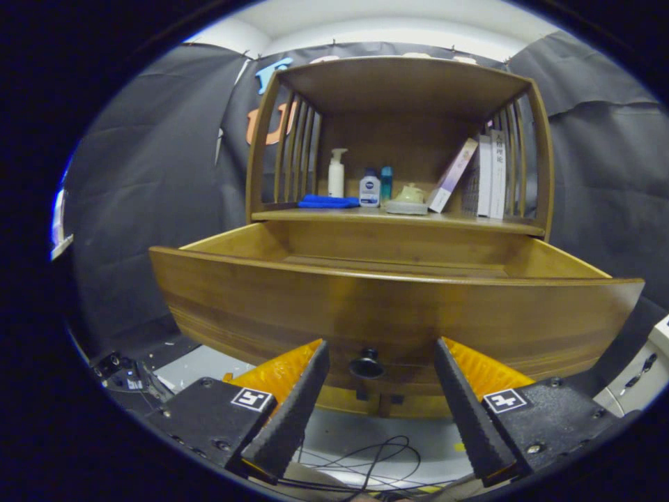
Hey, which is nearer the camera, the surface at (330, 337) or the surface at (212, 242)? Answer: the surface at (330, 337)
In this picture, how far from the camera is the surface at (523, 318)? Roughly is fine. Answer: approx. 11 centimetres
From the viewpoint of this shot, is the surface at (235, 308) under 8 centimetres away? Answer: nope
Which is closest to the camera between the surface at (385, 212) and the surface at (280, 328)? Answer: the surface at (280, 328)
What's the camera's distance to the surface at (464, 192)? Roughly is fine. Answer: approx. 56 centimetres
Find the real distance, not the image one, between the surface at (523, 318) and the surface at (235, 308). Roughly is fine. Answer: approx. 23 centimetres
